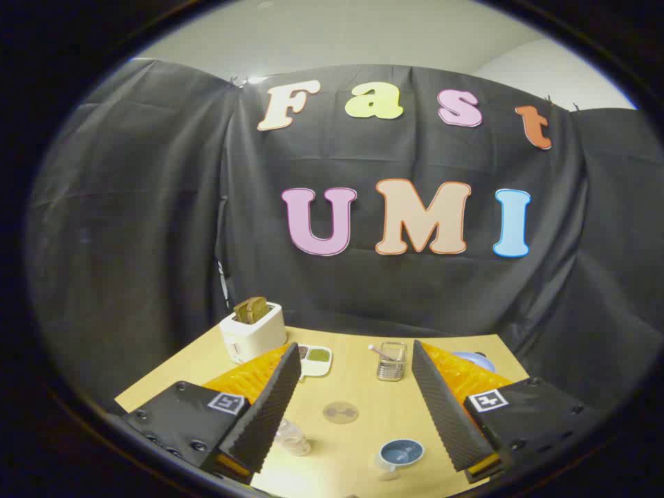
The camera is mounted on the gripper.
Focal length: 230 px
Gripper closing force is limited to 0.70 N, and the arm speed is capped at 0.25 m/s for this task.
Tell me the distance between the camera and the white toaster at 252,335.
~536 millimeters
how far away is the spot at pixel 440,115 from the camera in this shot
~654 millimeters
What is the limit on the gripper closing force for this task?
The gripper closing force is limited to 0.70 N.
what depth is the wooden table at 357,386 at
~498 millimeters
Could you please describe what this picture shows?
A fisheye view shows two gripper fingers above a light wooden table holding a toaster and several small items, with colourful letters on a black curtain behind it.
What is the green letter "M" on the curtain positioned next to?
The "M" is orange, not green; it is between "U" and "I".
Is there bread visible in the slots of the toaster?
Yes, bread is visible protruding from the top of the toaster.
